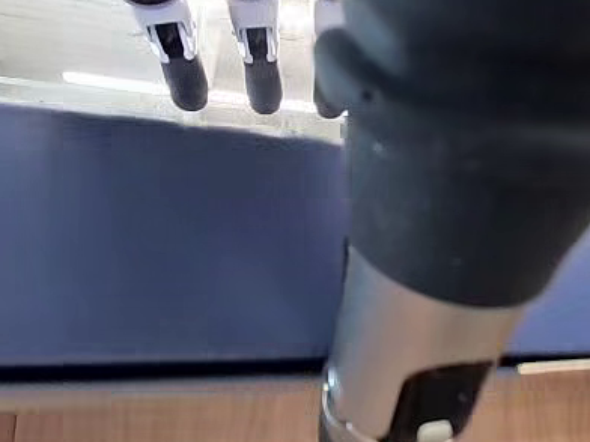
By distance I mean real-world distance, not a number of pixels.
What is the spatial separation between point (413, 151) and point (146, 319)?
51 mm

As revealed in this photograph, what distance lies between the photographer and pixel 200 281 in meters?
0.082

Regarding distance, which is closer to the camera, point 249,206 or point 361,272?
point 361,272

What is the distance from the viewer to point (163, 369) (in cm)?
7.0

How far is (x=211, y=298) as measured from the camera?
82mm

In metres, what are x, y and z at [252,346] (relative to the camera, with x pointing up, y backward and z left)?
(-0.021, -0.078, 0.007)

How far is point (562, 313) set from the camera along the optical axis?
113 millimetres

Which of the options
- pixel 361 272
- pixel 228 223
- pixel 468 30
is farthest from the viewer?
pixel 228 223

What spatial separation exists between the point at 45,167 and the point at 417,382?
0.067m

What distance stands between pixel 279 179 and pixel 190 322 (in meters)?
0.028

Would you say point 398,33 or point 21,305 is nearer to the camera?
point 398,33

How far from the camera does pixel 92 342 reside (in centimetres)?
6.6

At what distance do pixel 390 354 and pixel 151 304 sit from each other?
3.9 centimetres

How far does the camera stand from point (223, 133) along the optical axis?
2.88 inches

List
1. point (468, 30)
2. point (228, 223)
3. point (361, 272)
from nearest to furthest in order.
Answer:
point (468, 30)
point (361, 272)
point (228, 223)

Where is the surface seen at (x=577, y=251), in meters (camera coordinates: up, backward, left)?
(-0.008, -0.119, -0.075)

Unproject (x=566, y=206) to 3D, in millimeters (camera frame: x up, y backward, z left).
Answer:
(2, -49, -30)

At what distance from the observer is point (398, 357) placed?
0.066 meters

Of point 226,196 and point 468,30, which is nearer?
point 468,30

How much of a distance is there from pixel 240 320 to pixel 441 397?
0.115ft

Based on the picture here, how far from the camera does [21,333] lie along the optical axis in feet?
0.211

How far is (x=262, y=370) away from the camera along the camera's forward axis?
0.079 metres

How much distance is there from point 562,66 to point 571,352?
9.0cm
